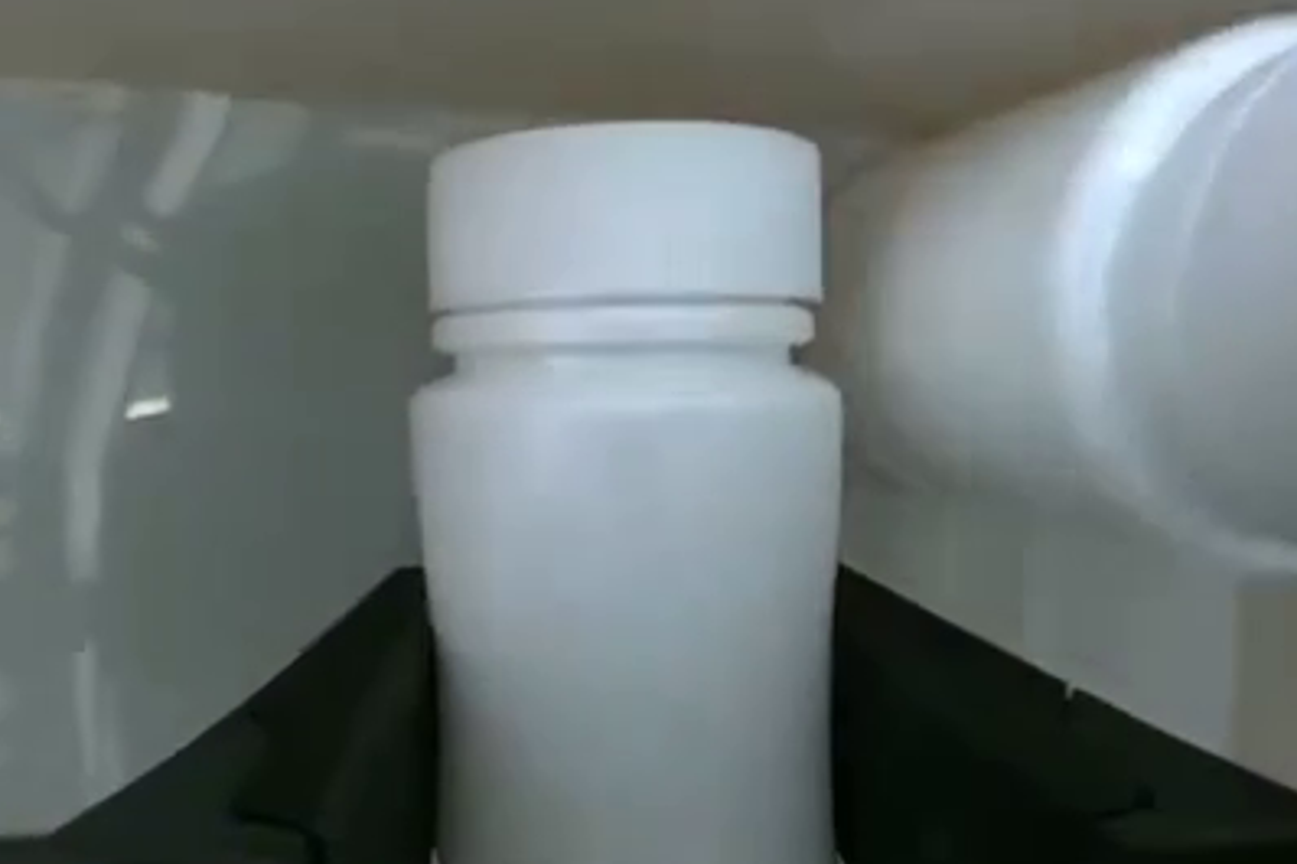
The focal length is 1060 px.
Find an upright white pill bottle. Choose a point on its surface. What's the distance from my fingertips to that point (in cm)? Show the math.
Where the fingertips would meet: at (607, 599), depth ≈ 11.0 cm
Upright white pill bottle: at (624, 568), depth ≈ 8.1 cm
Ahead = object depth - fingertip depth = 8.1 - 11.0 = -2.9 cm
Right of the fingertips ≈ -0.1 cm
Down from the fingertips ≈ -0.7 cm
Straight-line distance = sqrt(ahead^2 + right^2 + down^2) = sqrt((-2.9)^2 + (-0.1)^2 + (-0.7)^2) = 3.0 cm
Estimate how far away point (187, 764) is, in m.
0.07
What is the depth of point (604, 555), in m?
0.08
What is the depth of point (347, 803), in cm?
6.5
